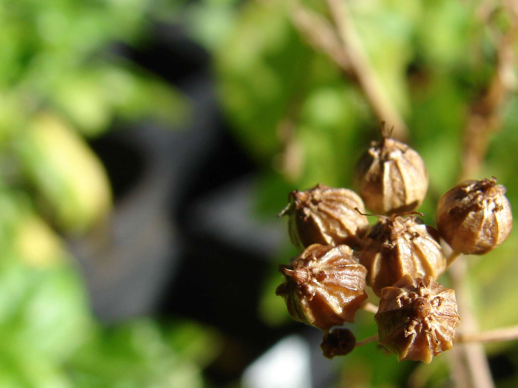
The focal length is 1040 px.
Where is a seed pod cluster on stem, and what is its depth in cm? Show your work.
Pixel: (386, 251)
Edges: (291, 315), (495, 180)
Size in the image = sqrt((495 - 291)^2 + (315 - 180)^2) = 245 px
True size ≈ 1.3 cm
Depth = focal length * true size / size in the image = 1040 * 1.3 / 245 = 5.5 cm
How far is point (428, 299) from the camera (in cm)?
5.1
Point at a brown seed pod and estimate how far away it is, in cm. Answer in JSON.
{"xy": [324, 286], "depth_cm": 5.2}
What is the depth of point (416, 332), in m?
0.051
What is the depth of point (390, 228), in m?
0.054
